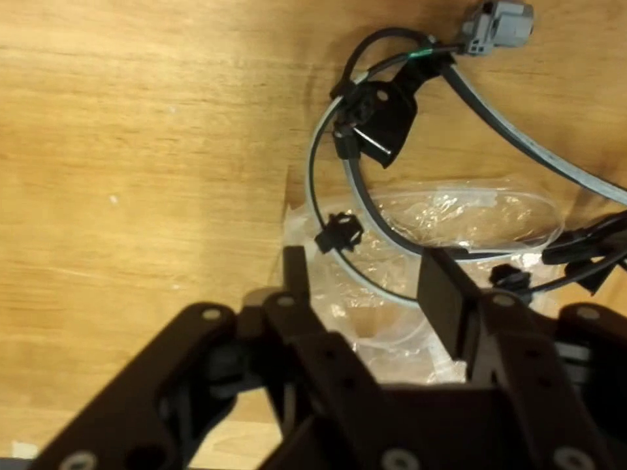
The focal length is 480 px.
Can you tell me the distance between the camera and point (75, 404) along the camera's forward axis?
0.414 meters

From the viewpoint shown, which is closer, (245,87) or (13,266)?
(245,87)

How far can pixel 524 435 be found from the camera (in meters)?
0.075

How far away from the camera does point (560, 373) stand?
0.306 ft

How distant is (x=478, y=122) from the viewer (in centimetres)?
30.4

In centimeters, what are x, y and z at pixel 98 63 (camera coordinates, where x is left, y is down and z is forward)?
(12.6, -10.1, 27.5)

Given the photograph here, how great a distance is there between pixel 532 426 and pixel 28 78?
1.023 feet

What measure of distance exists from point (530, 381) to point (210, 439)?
0.416m

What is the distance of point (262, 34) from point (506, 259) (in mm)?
223

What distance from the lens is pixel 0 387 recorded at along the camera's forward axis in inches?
15.83

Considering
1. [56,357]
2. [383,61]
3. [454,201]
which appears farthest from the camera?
[56,357]

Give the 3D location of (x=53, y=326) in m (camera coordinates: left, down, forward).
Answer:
(0.208, 0.074, 0.371)

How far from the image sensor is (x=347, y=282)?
354 mm

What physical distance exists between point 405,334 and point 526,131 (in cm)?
16.9

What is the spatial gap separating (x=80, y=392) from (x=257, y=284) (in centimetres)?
19.8

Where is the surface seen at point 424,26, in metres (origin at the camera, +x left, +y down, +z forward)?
(-0.062, -0.117, 0.275)

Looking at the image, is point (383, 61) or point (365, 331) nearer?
point (383, 61)

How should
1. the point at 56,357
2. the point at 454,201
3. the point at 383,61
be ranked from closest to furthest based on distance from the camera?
1. the point at 383,61
2. the point at 454,201
3. the point at 56,357

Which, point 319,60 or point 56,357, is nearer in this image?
point 319,60

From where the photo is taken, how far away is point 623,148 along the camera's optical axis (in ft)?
1.038

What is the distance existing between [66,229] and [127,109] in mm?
103

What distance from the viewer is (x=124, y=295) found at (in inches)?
14.09

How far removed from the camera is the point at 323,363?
0.093 metres
